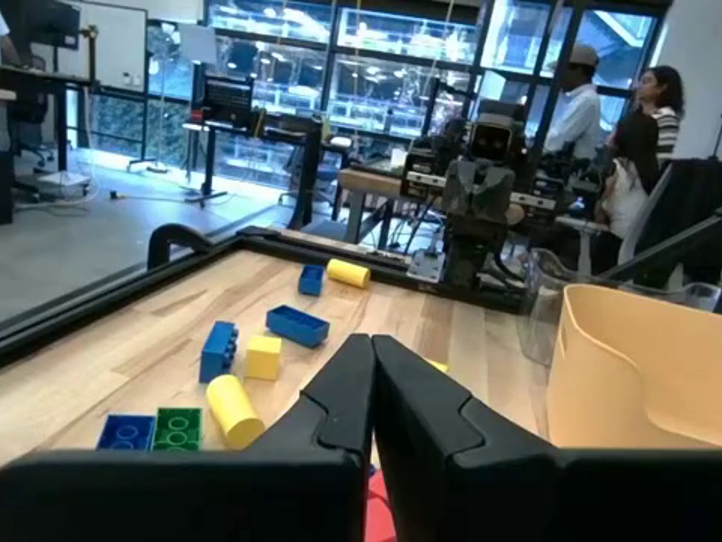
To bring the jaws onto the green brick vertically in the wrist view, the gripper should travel 134 millimeters down.
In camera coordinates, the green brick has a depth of 304 millimeters.
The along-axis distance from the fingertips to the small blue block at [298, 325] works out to 312 millimeters.
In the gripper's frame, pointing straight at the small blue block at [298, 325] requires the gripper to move down.
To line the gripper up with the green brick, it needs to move 104 millimeters to the left.
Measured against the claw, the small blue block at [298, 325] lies left.
